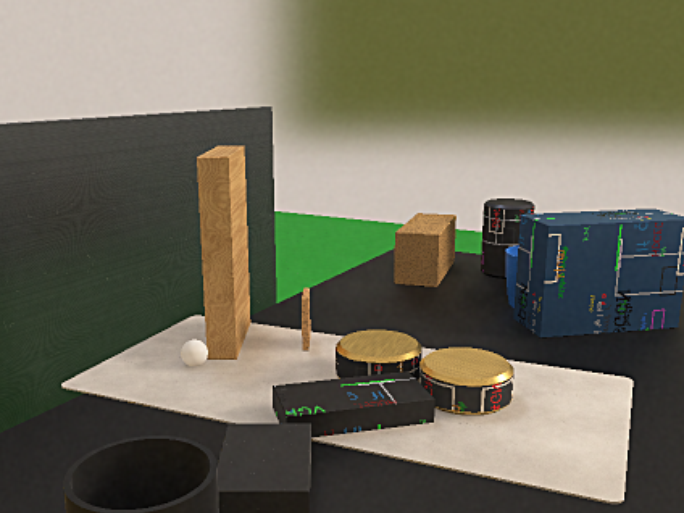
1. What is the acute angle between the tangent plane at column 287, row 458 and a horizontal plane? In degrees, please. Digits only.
0
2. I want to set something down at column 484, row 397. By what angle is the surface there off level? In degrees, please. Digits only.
90
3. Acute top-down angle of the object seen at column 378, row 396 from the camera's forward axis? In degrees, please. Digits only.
74
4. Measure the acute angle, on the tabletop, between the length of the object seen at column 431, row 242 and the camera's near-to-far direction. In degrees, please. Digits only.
17
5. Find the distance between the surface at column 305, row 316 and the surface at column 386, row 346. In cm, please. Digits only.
11.3
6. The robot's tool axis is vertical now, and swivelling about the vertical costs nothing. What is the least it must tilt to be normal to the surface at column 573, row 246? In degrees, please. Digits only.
90
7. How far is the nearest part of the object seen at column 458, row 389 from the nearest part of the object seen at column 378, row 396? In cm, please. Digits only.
0.5
